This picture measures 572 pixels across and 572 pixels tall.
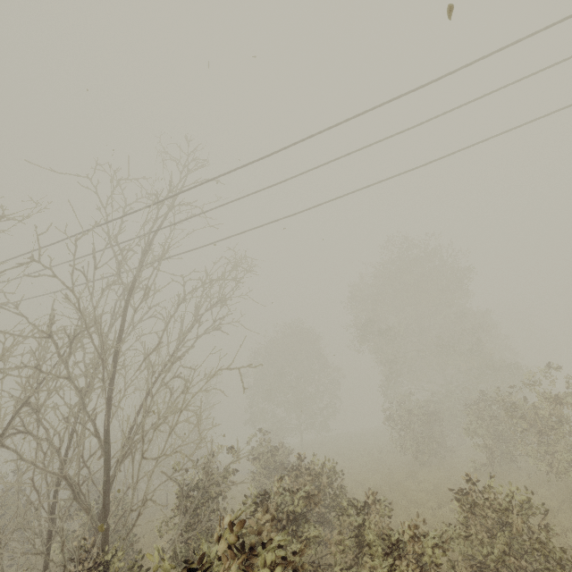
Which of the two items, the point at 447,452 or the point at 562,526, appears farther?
the point at 447,452

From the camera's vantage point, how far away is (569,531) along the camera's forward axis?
747cm

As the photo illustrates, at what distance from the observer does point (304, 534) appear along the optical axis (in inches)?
242

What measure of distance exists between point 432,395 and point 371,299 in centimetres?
997

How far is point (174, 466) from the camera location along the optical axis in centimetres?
788

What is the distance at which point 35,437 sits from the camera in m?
6.89

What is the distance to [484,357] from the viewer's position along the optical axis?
22297mm

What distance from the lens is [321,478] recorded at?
9.05m

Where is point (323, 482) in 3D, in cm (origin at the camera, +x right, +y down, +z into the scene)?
(112, 592, 862)

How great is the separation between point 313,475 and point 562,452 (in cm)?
818

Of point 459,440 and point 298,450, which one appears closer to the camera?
point 459,440

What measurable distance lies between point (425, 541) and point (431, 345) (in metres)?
24.8

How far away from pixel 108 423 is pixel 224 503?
1308cm

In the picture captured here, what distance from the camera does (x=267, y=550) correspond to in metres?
3.84

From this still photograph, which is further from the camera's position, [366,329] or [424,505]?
[366,329]

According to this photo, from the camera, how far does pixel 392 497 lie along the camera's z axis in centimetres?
1311

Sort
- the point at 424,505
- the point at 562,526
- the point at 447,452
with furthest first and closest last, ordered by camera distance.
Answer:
the point at 447,452 → the point at 424,505 → the point at 562,526

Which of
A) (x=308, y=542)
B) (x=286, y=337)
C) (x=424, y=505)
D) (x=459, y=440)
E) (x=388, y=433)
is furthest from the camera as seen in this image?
(x=286, y=337)

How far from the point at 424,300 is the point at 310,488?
950 inches

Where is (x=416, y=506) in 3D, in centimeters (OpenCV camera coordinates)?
(518, 877, 1139)
